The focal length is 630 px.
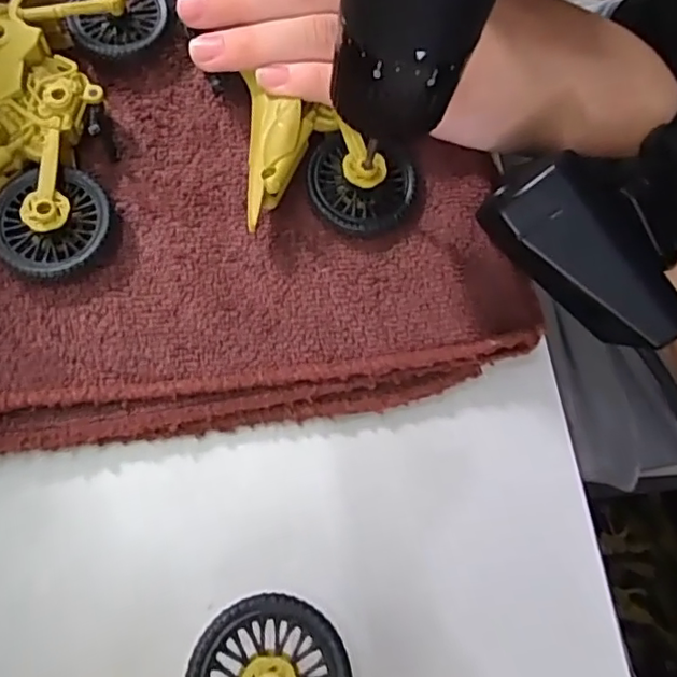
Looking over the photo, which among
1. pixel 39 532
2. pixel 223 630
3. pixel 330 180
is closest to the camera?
pixel 223 630

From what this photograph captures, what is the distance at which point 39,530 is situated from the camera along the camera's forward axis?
186mm

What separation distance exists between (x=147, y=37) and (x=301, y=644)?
19.9 centimetres

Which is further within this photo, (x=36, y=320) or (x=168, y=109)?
(x=168, y=109)

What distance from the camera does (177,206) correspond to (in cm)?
20.9

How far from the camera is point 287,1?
7.75 inches

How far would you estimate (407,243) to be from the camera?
0.212m

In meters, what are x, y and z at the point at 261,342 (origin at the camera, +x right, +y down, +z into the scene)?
(-0.024, 0.000, 0.199)

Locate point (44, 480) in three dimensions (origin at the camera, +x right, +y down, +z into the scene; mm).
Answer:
(-87, 41, 190)

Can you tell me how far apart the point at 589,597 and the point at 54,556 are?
15.2cm

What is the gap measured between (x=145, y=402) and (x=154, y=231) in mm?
56

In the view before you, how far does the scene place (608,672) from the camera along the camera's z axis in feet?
0.632

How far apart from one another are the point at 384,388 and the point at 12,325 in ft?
0.386

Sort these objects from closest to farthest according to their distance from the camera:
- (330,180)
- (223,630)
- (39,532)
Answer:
1. (223,630)
2. (39,532)
3. (330,180)

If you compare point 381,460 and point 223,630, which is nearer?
point 223,630

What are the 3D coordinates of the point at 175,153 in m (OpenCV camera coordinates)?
(-0.058, -0.066, 0.215)

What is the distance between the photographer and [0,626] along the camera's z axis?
0.178m

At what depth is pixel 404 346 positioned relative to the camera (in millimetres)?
201

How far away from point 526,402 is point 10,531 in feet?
0.519

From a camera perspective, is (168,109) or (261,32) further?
(168,109)

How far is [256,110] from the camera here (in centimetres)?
20.7

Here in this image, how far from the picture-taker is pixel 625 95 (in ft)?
0.693

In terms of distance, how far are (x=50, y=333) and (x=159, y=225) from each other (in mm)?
48
